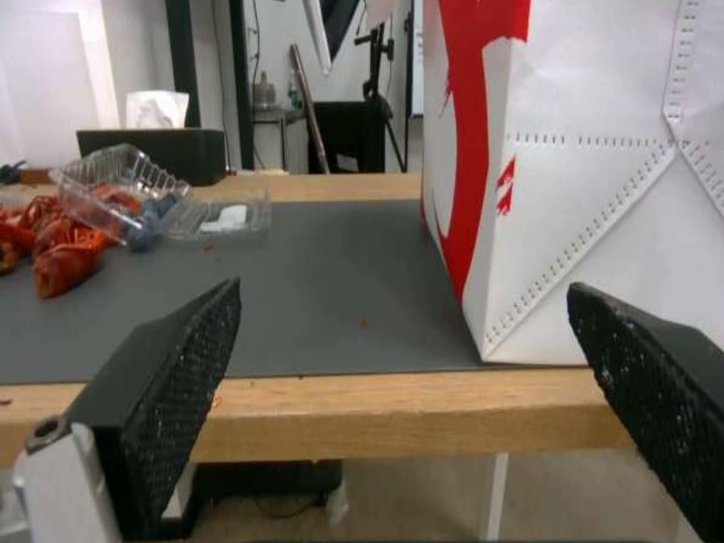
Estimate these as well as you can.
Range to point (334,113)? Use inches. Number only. 108.2
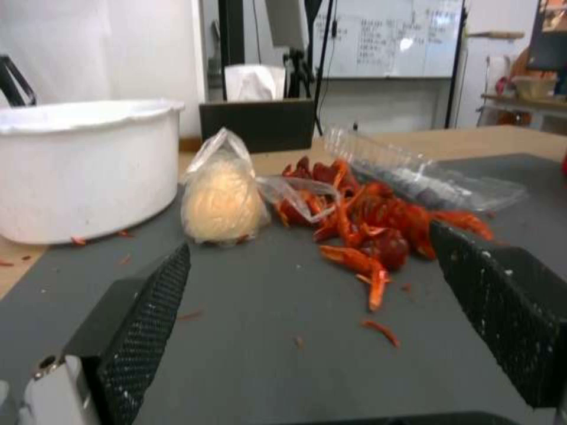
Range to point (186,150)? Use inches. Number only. 23.8
